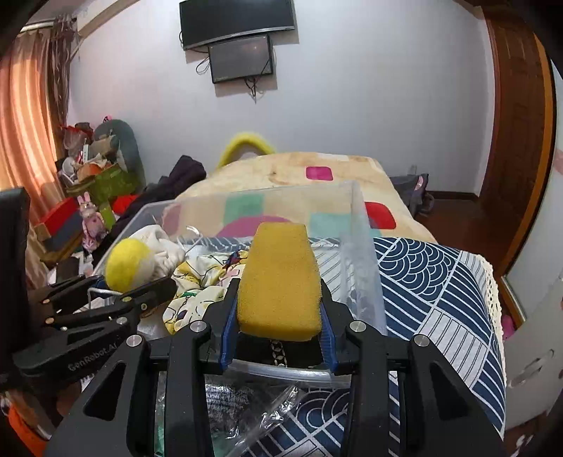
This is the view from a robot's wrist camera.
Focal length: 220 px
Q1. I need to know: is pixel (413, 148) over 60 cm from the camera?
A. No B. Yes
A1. B. Yes

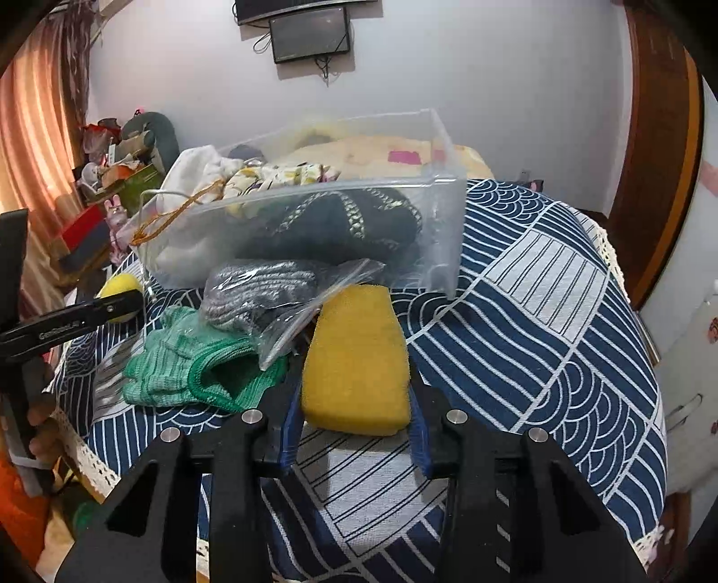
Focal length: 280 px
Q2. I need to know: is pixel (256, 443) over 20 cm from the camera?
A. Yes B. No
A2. B. No

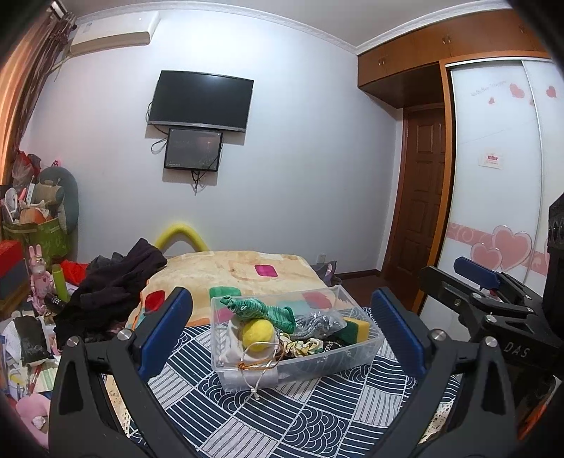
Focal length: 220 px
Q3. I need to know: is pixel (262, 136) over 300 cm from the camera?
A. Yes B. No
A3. B. No

